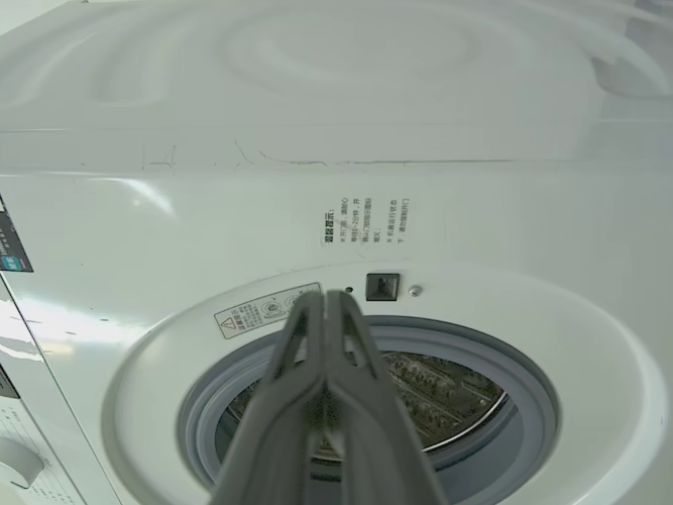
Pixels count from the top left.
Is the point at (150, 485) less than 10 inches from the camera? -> no
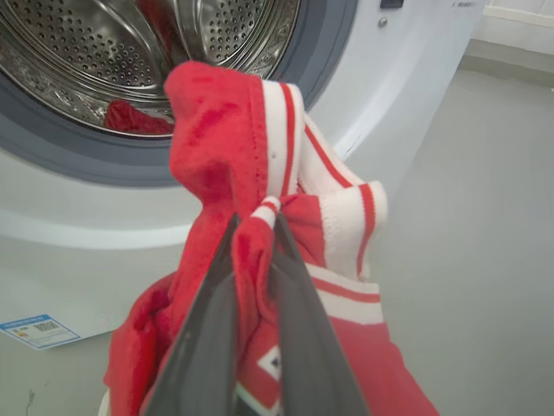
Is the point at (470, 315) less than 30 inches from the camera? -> yes
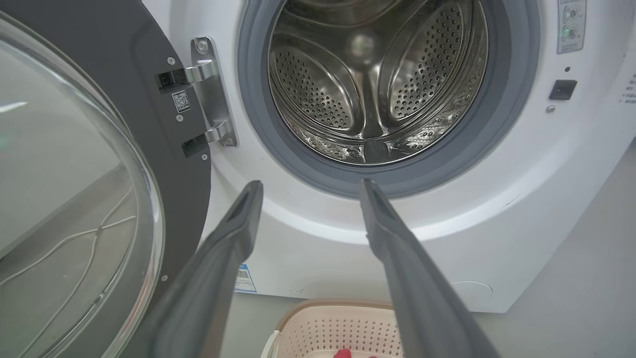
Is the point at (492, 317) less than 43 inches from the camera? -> yes
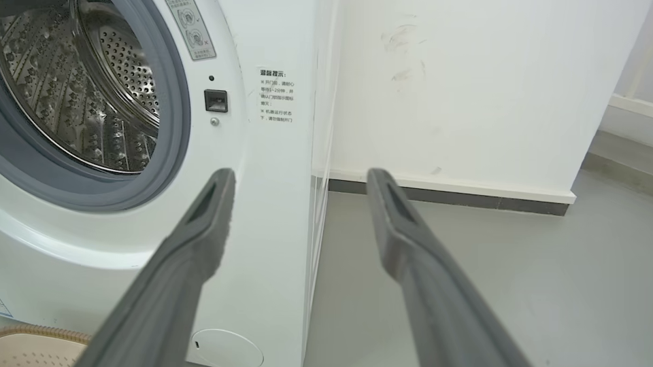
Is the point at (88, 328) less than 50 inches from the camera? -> yes
